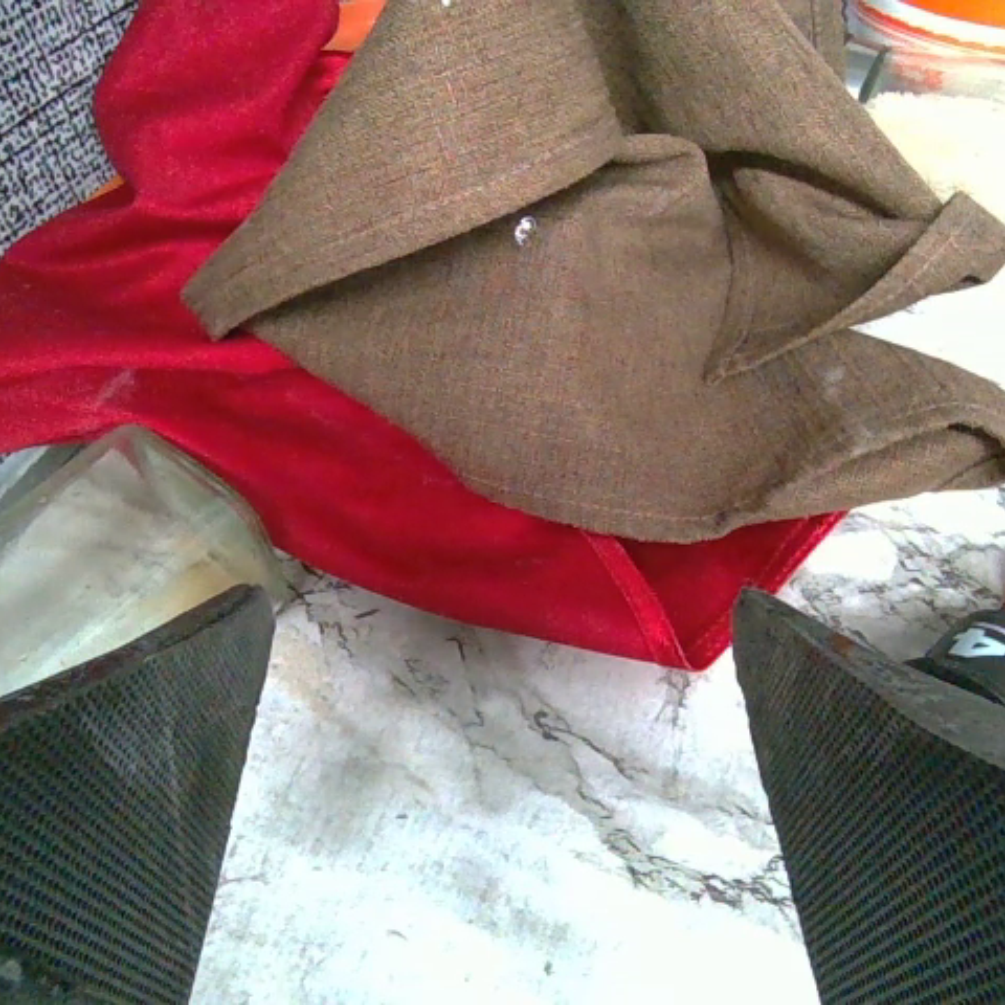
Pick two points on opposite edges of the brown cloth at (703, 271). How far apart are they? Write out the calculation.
True span ≈ 24.0 cm
Edge pixels: (202, 271), (995, 271)
Span in the image = 995 − 202 = 793 px
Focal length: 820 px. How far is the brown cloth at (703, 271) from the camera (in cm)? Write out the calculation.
Depth = focal length × true span ÷ span in the image = 820 × 24.0 ÷ 793 = 24.8 cm
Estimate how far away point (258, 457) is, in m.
0.226
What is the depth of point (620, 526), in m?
0.237
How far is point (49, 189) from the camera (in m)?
0.313
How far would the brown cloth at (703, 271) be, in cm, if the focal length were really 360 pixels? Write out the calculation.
Depth = focal length × true span ÷ span in the image = 360 × 24.0 ÷ 793 = 10.9 cm
